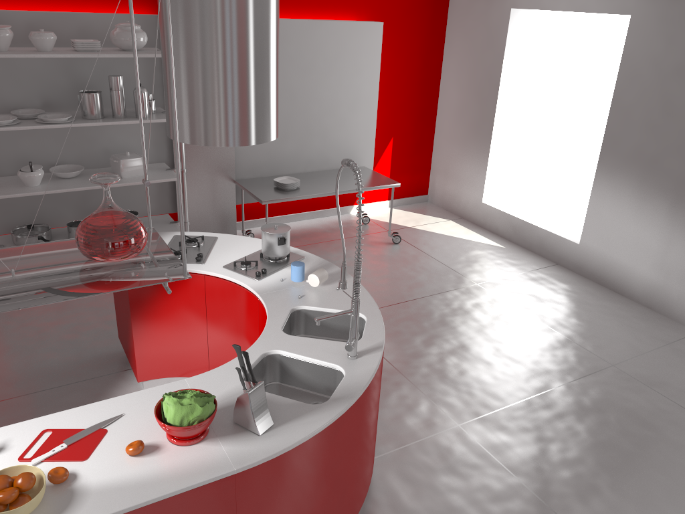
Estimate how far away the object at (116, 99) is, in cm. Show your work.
Endpoints: (115, 74), (119, 118)
Real size ≈ 35.4 cm
Apparent size = sqrt((119 - 115)^2 + (118 - 74)^2) = 44 px
Focal length ≈ 590 px
Depth = focal length * real size / apparent size = 590 * 35.4 / 44 = 474.7 cm
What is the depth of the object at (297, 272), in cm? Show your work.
Endpoints: (297, 260), (297, 282)
Real size ≈ 12.5 cm
Apparent size = 282 - 260 = 22 px
Depth = focal length * real size / apparent size = 590 * 12.5 / 22 = 335.2 cm
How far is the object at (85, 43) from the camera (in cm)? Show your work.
Endpoints: (70, 42), (100, 43)
Real size ≈ 23.4 cm
Apparent size = sqrt((100 - 70)^2 + (43 - 42)^2) = 30 px
Depth = focal length * real size / apparent size = 590 * 23.4 / 30 = 460.2 cm
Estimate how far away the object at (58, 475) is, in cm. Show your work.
Endpoints: (47, 475), (69, 475)
Real size ≈ 7.2 cm
Apparent size = 69 - 47 = 22 px
Depth = focal length * real size / apparent size = 590 * 7.2 / 22 = 193.1 cm
